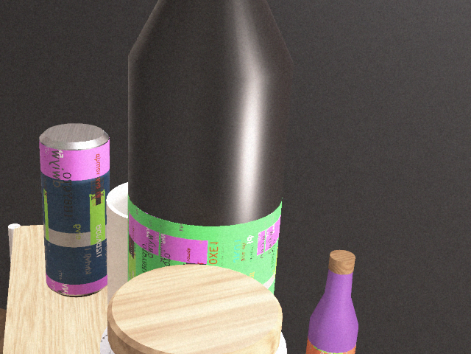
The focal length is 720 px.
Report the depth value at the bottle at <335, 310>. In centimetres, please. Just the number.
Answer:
85.6
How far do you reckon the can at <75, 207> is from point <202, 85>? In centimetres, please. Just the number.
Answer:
24.4
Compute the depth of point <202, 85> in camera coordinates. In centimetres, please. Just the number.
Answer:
34.4
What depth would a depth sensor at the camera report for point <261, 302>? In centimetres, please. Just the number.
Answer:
32.7
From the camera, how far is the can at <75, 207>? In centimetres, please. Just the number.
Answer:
55.2
